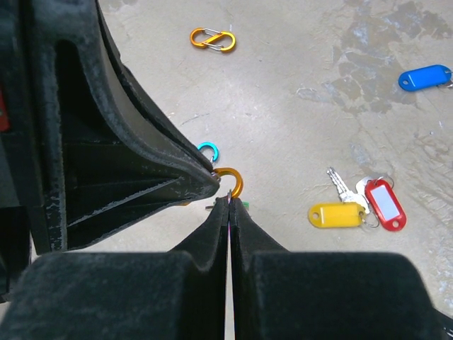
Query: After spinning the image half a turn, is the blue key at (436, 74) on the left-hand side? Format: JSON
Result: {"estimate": "yes"}
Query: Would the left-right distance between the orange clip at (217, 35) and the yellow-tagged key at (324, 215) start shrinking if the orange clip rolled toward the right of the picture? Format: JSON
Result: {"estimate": "yes"}
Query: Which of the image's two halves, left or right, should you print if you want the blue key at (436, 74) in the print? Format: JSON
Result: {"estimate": "right"}
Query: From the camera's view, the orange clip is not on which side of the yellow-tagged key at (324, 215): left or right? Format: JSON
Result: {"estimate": "right"}
